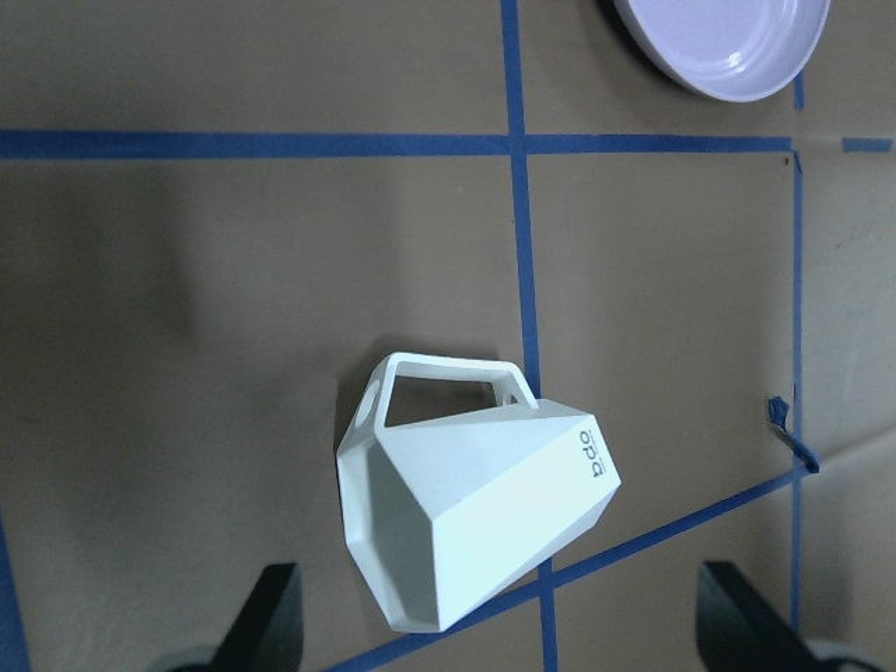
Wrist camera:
Measured sideways from the fingers, the position of the plate at (732, 49) is 157 mm right.
Measured in the wrist cam image, the plate at (732, 49)'s vertical distance from the end effector's aim line is 206 mm up.
Along the camera's viewing axis, the plate at (732, 49) is 389 mm out.
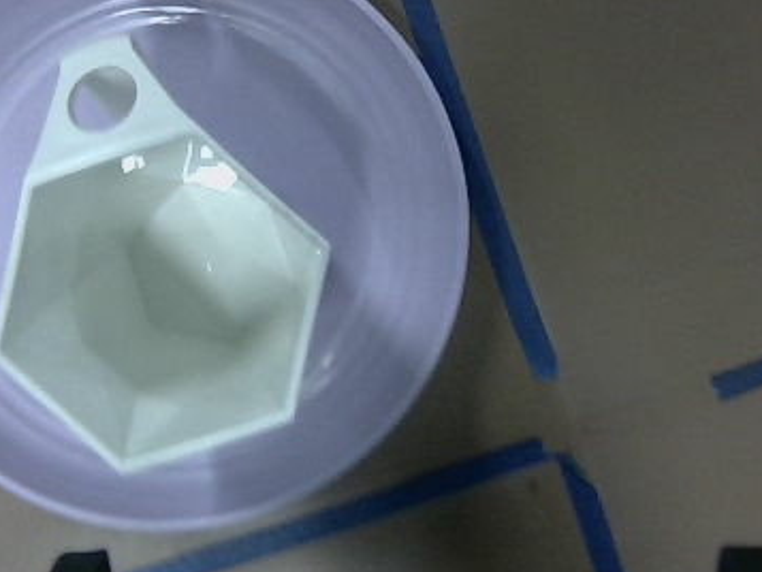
Measured sideways from the fingers, the position of the plate at (259, 41) is 41 mm left.
Measured in the wrist cam image, the plate at (259, 41)'s vertical distance from the end effector's aim line is 95 mm up.
Along the camera's viewing axis, the plate at (259, 41) is 341 mm out.
